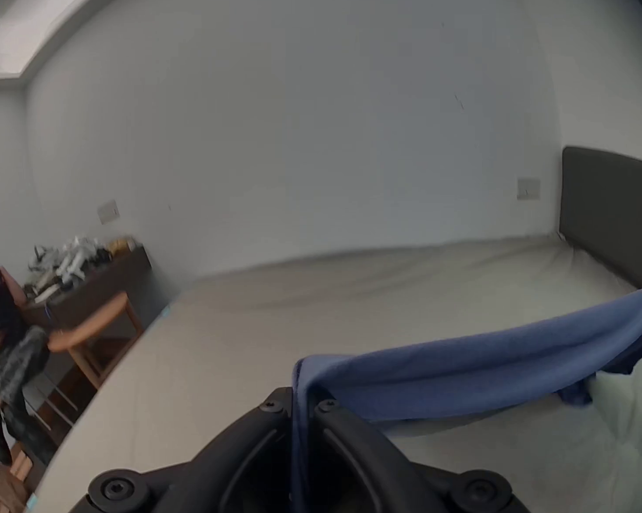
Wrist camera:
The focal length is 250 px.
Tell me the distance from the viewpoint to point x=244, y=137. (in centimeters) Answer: From the lens, point x=244, y=137 is about 93.3 cm away.
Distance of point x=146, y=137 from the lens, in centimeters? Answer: The camera is separated from point x=146, y=137 by 90.7 cm.
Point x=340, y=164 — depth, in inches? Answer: Along the camera's viewing axis, point x=340, y=164 is 38.4 in out.
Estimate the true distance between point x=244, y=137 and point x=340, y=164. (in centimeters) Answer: The 3D distance between point x=244, y=137 and point x=340, y=164 comes to 41.3 cm.
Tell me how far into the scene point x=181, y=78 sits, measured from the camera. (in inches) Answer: Seen from the camera, point x=181, y=78 lies at a depth of 32.1 in.
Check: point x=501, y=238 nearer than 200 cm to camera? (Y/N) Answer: Y.
